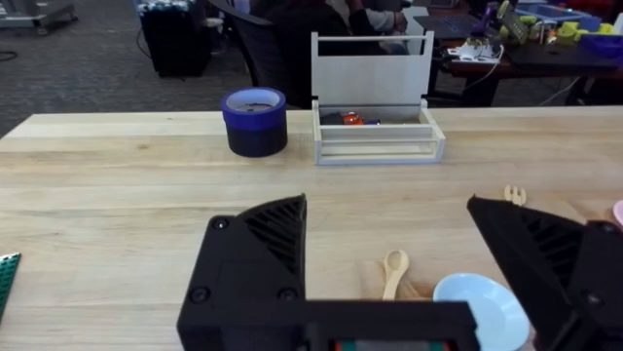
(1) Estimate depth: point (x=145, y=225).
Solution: The estimated depth of point (x=145, y=225) from the camera is 16.4 inches.
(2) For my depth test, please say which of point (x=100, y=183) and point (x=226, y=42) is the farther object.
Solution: Looking at point (x=100, y=183) and point (x=226, y=42), the one further back is point (x=226, y=42).
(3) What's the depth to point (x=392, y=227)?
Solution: Point (x=392, y=227) is at a depth of 16.2 inches.
